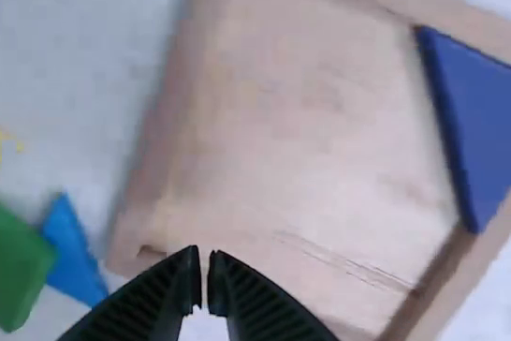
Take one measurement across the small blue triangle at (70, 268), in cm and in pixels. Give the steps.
Actual size ≈ 3.7 cm
Edges: (46, 210), (85, 304)
Apparent size = √((85 - 46)² + (304 - 210)²) = 102 px
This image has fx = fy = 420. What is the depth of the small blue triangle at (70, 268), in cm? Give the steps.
Depth = focal length · actual size / apparent size = 420 · 3.7 / 102 = 15.2 cm
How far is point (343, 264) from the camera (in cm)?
15.6
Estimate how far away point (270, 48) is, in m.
0.131
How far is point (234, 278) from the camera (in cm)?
11.4
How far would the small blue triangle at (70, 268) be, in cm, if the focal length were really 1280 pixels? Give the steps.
Depth = focal length · actual size / apparent size = 1280 · 3.7 / 102 = 46.4 cm
